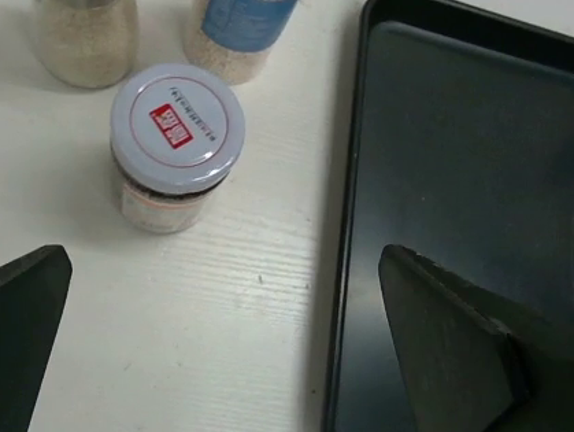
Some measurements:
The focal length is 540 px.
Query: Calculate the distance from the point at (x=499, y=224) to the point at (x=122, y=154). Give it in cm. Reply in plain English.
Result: The point at (x=122, y=154) lies at a distance from the point at (x=499, y=224) of about 27.9 cm.
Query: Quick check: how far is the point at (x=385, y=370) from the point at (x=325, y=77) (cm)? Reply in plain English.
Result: Measured point to point, the point at (x=385, y=370) and the point at (x=325, y=77) are 20.1 cm apart.
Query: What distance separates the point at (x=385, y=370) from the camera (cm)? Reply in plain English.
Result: Along the camera's viewing axis, the point at (x=385, y=370) is 33.9 cm out.
